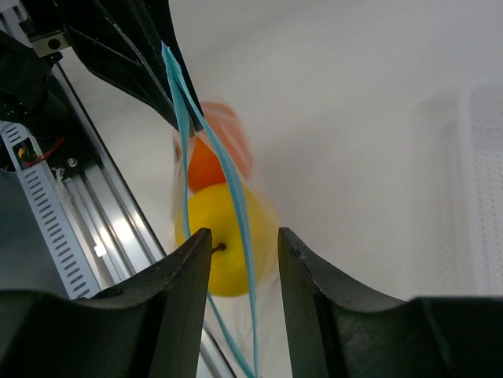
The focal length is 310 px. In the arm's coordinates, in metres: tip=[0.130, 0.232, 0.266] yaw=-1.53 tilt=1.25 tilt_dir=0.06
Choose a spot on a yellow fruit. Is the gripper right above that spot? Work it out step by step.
Yellow fruit: pixel (210, 206)
Where the gripper would land: (257, 283)
Error right in the picture ≈ -0.023 m
Error up in the picture ≈ 0.026 m
Picture right, in the arm's axes = (cos(yaw), sin(yaw)) = (cos(-1.53), sin(-1.53)) = (0.041, -0.999)
Picture up, in the arm's axes = (-sin(yaw), cos(yaw)) = (0.999, 0.041)
Move = error right · picture right + error up · picture up = -0.023 · (0.041, -0.999) + 0.026 · (0.999, 0.041) = (0.025, 0.024) m
New position = tip + move = (0.130, 0.232) + (0.025, 0.024) = (0.155, 0.256) m
Length of the move = √(0.025² + 0.024²) = 0.035 m
Lined up (within 0.02 m)? 0.035 ≥ 0.02, so no
